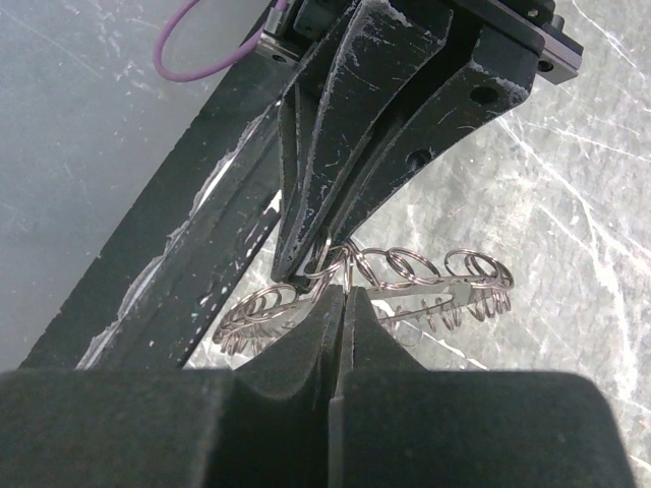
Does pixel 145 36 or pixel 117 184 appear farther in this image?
pixel 145 36

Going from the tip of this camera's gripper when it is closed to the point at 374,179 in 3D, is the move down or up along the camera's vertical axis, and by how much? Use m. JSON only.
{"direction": "up", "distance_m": 0.040}

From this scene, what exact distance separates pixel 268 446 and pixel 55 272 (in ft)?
1.394

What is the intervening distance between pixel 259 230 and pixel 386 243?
11.0 centimetres

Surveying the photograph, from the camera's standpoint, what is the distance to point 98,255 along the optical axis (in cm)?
40.2

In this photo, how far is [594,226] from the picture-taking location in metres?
0.349

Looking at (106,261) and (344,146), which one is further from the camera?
(106,261)

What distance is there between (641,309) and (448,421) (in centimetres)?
38.7

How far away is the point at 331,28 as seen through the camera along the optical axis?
0.137m

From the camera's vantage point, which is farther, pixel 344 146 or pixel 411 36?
pixel 344 146

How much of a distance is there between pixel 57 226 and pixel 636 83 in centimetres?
53.6

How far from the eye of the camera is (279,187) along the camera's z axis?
0.396 meters

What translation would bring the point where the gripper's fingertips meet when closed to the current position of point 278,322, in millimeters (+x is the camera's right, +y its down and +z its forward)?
(-25, 13, 25)

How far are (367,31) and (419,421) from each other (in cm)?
10.0

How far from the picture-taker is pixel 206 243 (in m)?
0.393

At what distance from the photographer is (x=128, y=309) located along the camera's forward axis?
388 mm

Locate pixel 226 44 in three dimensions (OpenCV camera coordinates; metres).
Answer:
(-0.095, -0.193, 0.432)

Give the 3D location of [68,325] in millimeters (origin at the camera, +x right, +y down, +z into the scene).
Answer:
(-216, 69, 391)

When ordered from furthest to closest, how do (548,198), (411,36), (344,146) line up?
(548,198)
(344,146)
(411,36)

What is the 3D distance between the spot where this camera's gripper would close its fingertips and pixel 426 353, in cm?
22.3

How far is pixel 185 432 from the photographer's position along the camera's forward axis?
0.032 m

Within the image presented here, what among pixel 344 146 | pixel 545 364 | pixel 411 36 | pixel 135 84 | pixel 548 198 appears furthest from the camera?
pixel 135 84

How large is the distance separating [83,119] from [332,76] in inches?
15.57

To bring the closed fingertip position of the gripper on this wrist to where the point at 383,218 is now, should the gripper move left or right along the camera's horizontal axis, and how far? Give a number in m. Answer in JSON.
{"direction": "right", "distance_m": 0.044}

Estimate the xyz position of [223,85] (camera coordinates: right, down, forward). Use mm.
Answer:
(-95, -149, 422)

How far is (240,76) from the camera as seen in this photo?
42.1 centimetres

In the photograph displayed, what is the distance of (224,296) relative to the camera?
1.251ft
